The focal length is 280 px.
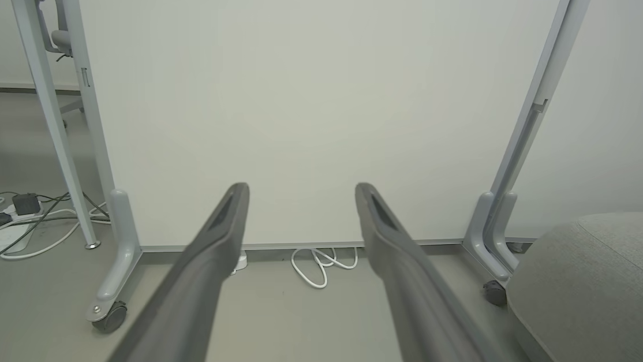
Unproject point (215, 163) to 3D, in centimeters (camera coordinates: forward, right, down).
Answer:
(64.5, -24.6, -4.2)

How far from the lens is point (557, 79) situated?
0.677 metres

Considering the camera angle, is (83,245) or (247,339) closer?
(247,339)

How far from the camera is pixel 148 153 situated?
61.0 cm

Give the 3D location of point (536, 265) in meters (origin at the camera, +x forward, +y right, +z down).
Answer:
(0.562, 0.424, 0.167)

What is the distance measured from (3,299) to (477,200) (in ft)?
4.104

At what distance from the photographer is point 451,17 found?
57.6 centimetres

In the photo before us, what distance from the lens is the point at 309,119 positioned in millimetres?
631

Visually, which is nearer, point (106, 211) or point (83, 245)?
point (83, 245)

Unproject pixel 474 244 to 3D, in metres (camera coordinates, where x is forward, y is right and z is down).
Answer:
(0.861, 0.458, 0.190)

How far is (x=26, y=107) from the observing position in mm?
1904

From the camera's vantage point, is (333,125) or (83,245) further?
(83,245)

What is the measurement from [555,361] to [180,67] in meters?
0.884

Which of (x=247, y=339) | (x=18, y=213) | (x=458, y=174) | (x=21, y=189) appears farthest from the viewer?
(x=21, y=189)

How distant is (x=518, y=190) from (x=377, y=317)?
0.549 meters

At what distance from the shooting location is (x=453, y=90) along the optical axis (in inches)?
25.67

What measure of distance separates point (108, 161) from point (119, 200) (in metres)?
0.097

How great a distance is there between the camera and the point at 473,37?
0.602 metres

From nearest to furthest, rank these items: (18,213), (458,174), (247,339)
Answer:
1. (247,339)
2. (458,174)
3. (18,213)

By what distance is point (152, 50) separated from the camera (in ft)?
1.704

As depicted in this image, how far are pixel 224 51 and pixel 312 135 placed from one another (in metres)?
0.253

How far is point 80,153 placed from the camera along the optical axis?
136.2cm

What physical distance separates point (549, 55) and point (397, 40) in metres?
0.381
